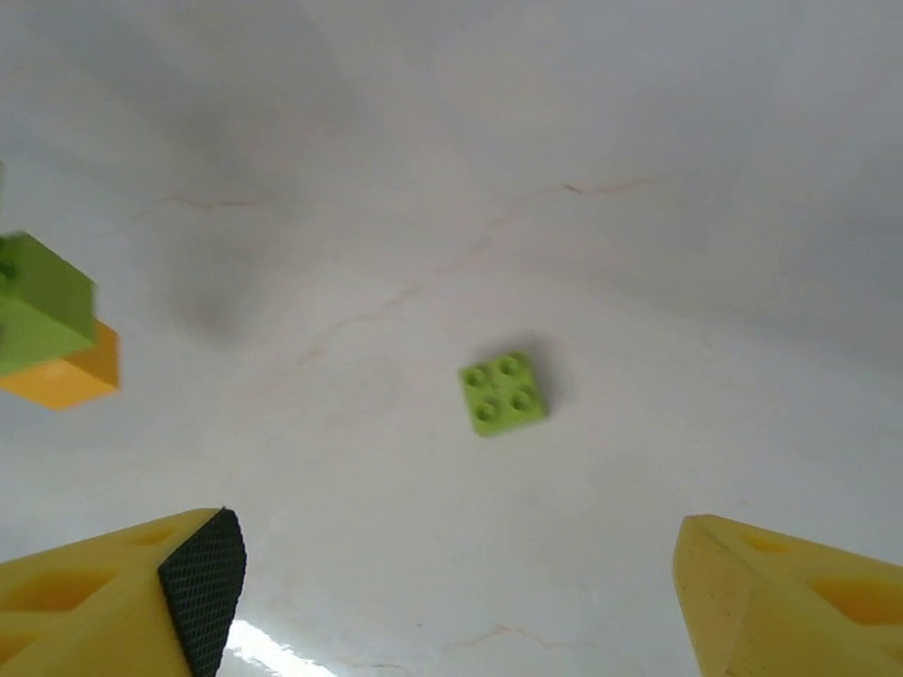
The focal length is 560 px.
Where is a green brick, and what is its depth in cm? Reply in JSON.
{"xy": [502, 395], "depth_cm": 24.6}
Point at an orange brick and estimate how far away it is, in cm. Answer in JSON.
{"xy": [74, 380], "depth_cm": 23.6}
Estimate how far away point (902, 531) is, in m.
0.21
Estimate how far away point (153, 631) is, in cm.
6.9
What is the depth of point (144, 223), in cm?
35.4
